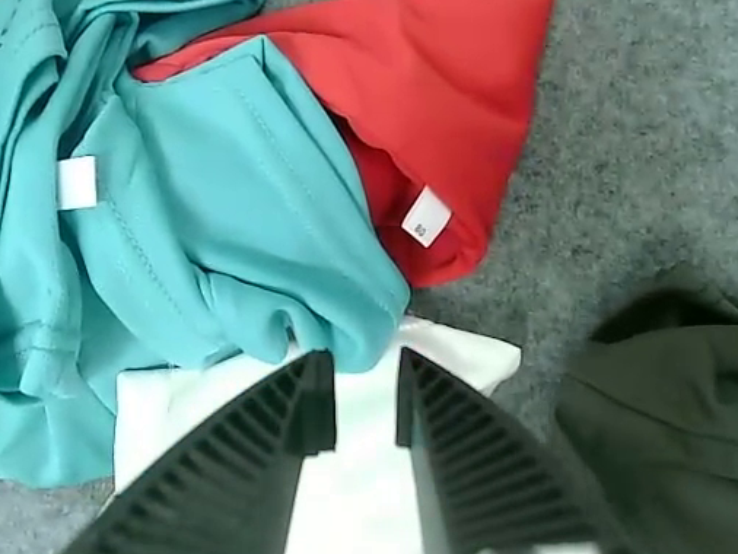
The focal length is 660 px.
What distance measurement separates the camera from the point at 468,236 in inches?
7.54

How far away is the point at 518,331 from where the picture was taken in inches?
9.29

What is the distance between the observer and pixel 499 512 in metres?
0.088

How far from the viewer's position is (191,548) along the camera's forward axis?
0.270ft

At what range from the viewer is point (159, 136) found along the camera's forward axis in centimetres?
16.3

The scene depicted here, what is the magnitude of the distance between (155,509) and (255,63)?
110mm

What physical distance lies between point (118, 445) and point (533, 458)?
5.60 inches

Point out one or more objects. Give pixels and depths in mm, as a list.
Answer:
- red shirt [449,73]: 174 mm
- teal shirt [203,203]: 165 mm

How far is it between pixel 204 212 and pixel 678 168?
0.158m

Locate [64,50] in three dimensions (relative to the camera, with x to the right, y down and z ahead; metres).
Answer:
(-0.074, -0.055, 0.160)

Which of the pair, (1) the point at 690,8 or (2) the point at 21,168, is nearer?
(2) the point at 21,168

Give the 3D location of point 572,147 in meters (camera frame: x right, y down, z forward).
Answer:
(0.068, -0.043, 0.223)

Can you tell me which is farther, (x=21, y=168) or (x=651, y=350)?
(x=651, y=350)

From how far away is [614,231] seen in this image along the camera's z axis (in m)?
0.229

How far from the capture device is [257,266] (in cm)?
17.0

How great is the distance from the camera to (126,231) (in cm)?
15.9

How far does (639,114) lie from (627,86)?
0.033 ft
